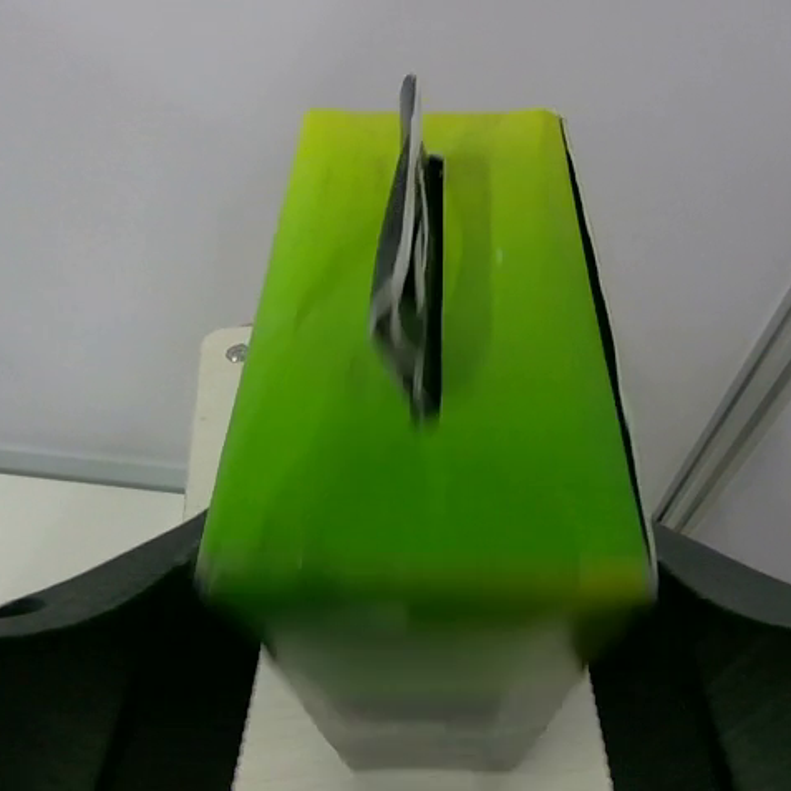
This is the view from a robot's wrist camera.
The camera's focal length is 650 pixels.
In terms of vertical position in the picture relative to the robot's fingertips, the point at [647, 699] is further down.
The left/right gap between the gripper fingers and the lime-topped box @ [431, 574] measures 0.002m right.
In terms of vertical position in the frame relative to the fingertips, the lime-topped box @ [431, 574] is further down.
